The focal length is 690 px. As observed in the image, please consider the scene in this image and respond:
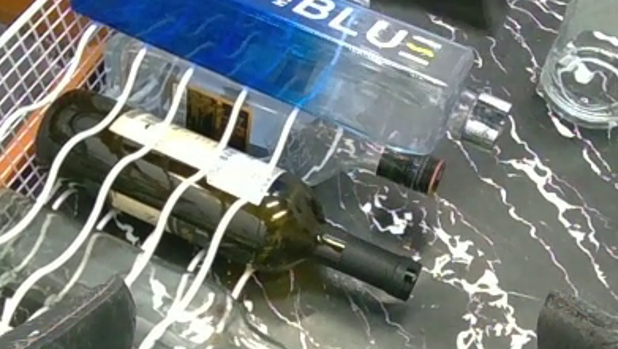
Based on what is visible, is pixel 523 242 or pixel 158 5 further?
pixel 523 242

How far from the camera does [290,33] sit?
0.43 m

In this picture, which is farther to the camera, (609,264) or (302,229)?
(609,264)

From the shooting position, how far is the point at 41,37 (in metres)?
0.50

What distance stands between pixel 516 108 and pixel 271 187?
26.0cm

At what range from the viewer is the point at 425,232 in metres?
0.54

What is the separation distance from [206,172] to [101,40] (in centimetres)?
16.2

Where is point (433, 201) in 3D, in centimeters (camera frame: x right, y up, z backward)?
(10.3, -2.3, -55.7)

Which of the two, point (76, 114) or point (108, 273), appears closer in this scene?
point (108, 273)

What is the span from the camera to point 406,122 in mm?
421

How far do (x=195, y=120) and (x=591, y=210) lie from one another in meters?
0.33

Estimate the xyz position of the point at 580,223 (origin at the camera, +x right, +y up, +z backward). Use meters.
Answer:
(0.221, -0.040, -0.543)

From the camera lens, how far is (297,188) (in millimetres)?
490

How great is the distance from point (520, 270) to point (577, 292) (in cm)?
4.6

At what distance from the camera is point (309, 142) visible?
0.52 meters

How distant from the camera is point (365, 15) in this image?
432mm

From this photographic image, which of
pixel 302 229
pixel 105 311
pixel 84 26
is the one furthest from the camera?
pixel 84 26

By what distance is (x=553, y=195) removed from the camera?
0.56 meters

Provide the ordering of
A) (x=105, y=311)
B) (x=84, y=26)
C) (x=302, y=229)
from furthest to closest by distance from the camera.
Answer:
(x=84, y=26)
(x=302, y=229)
(x=105, y=311)

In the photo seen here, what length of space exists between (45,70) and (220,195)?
161 millimetres

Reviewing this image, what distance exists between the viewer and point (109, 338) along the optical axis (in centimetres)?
13.4

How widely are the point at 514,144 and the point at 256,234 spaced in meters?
0.25

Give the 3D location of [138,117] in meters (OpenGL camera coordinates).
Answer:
(-0.123, 0.040, -0.503)
